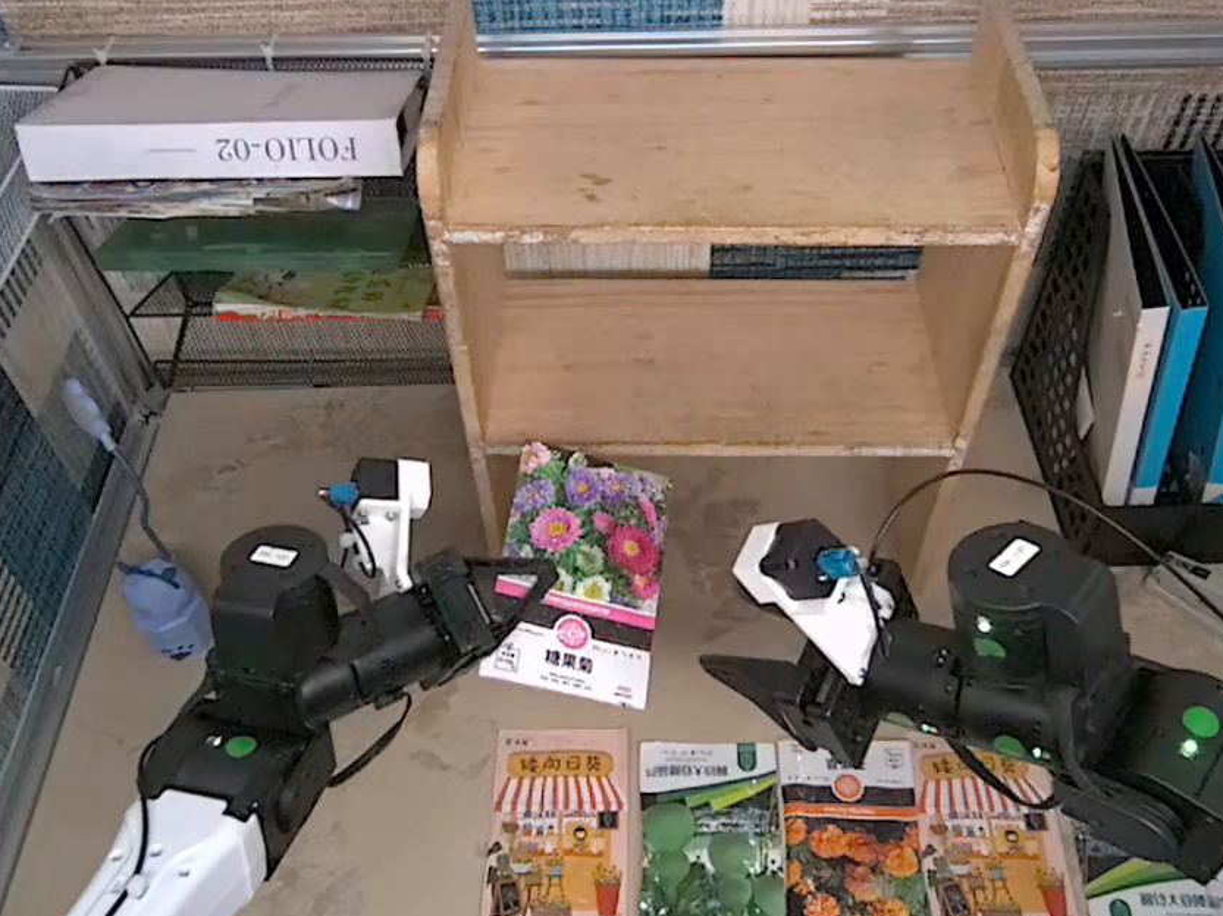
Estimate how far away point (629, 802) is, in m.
0.916
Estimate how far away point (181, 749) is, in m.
0.580
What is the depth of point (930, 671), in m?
0.567
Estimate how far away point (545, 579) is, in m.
0.743
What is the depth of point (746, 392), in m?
0.918
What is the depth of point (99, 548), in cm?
116.3
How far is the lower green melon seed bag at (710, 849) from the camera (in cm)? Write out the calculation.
Opposite edges: (640, 849), (781, 849)
Physical size ~ 11.3 cm
Size in the image = 781 - 640 = 141 px
Focal length ~ 1110 px
Distance from the camera = focal length * physical size / size in the image = 1110 * 11.3 / 141 = 89.0 cm
